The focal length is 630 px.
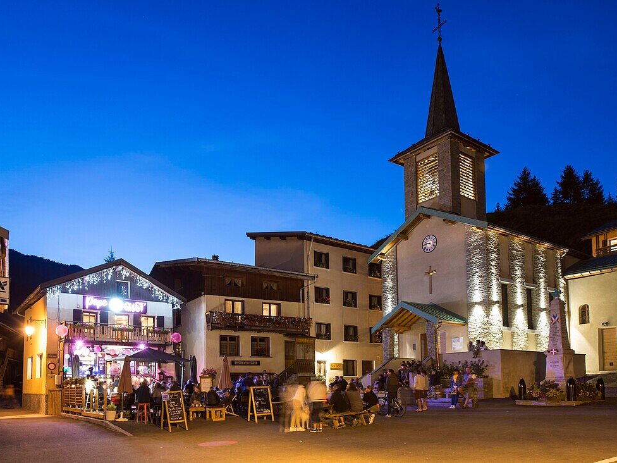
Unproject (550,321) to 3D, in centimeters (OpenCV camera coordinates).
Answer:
(958, 357, 2526)

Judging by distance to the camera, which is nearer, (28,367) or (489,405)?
(489,405)

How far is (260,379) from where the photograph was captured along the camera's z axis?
75.0ft

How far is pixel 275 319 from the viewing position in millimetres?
38589

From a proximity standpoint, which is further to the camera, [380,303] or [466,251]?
[380,303]

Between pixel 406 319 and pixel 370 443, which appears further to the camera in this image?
pixel 406 319

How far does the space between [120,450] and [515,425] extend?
31.0 ft

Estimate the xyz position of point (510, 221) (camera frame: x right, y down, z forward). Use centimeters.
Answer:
(2373, -122, 7482)

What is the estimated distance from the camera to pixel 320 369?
4134 centimetres

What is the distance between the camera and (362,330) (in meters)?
44.2

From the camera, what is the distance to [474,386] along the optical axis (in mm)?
23161

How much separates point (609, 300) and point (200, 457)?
95.3 ft

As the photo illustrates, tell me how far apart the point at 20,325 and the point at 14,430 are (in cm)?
3152

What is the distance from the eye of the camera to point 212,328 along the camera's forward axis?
36.4 meters

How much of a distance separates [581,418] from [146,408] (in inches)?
503

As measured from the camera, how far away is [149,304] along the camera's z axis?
36.3 meters

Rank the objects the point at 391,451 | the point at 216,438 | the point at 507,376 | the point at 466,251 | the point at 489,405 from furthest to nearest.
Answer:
the point at 466,251
the point at 507,376
the point at 489,405
the point at 216,438
the point at 391,451

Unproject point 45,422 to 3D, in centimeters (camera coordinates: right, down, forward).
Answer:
(-962, 696, 2286)

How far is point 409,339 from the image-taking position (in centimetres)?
3583

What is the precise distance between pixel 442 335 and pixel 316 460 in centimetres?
2218

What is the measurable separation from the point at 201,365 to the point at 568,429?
25273 millimetres

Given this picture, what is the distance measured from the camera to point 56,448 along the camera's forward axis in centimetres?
1481

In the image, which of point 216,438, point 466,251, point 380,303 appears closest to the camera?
point 216,438
